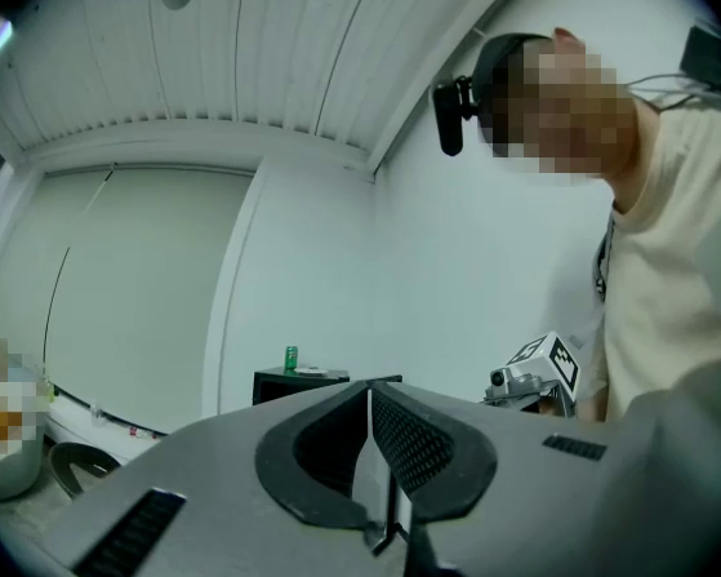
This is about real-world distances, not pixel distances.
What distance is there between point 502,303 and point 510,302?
1.12 inches

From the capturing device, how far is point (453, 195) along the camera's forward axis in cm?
84.2

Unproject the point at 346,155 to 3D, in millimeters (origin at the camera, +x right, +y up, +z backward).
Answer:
(-130, 1184, -1545)

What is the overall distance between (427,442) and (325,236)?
1.388 meters

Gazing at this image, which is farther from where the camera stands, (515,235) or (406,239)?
(406,239)

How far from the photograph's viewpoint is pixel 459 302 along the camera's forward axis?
73.3 centimetres

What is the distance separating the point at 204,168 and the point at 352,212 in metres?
1.407

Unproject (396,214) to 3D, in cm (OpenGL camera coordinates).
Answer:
(24.7, 50.7, -128.4)

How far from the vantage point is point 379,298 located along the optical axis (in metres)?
1.282

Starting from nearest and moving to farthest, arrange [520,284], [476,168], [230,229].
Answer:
[520,284]
[476,168]
[230,229]

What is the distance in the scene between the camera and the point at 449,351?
0.727 m

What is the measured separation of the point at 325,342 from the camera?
45.20 inches

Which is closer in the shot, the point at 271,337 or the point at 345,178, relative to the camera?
the point at 271,337

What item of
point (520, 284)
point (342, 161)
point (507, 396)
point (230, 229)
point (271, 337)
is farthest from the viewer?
point (342, 161)

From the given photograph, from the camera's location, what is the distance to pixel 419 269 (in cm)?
98.4

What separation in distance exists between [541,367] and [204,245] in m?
1.671

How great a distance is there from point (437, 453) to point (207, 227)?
5.570 ft

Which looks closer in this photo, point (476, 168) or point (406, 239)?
point (476, 168)

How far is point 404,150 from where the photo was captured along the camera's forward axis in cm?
132.4

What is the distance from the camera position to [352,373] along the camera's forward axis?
1.148m

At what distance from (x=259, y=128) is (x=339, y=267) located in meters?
1.437

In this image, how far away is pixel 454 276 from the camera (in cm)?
77.8

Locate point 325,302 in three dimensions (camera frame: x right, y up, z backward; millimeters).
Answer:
(-220, -90, -1221)
